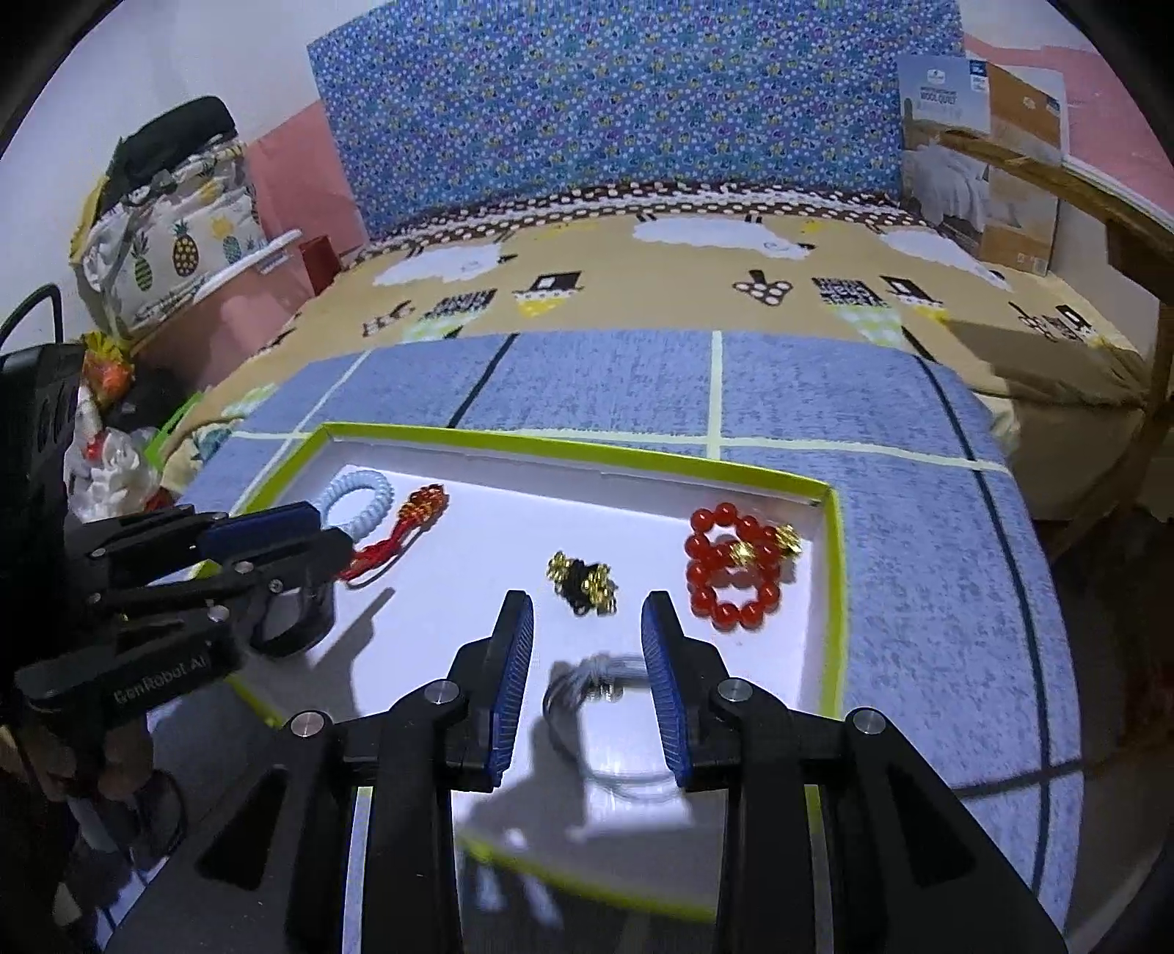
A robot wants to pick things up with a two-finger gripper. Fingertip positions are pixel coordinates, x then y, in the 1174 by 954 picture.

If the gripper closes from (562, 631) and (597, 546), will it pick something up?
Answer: Yes

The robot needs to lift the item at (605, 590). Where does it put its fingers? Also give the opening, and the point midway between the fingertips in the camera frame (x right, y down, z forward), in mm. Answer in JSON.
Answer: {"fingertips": [[558, 627], [599, 551]], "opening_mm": 37, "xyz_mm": [-2, 37, 173]}

